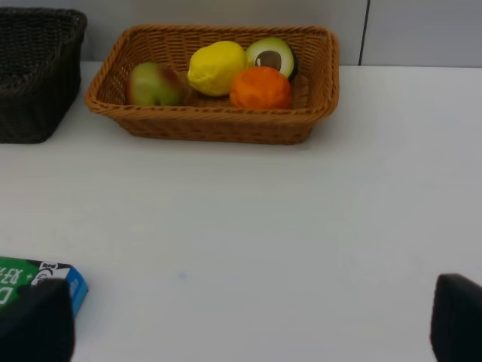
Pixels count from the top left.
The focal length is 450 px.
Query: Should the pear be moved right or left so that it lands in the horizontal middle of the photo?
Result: right
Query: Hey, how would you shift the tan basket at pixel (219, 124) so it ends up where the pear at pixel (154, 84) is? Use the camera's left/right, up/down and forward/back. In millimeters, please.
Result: left by 75 mm / up by 47 mm / forward by 5 mm
